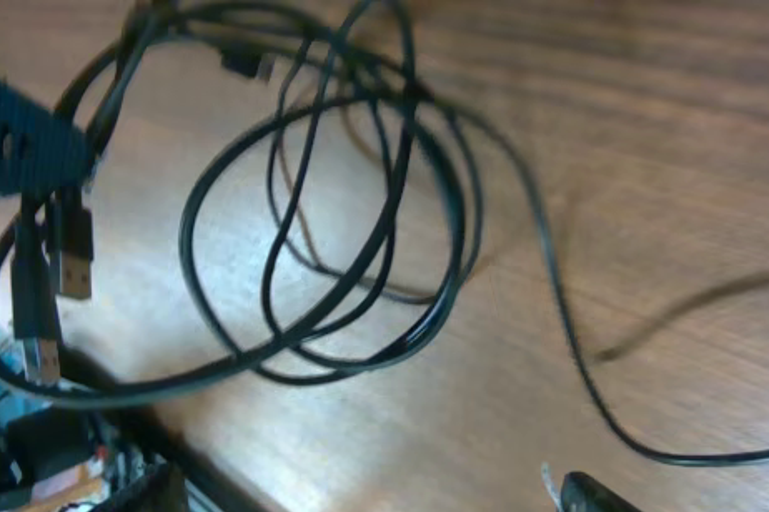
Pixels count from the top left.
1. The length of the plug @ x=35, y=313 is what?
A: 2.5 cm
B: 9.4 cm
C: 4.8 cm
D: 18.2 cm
C
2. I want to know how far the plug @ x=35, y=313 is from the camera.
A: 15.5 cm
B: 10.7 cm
A
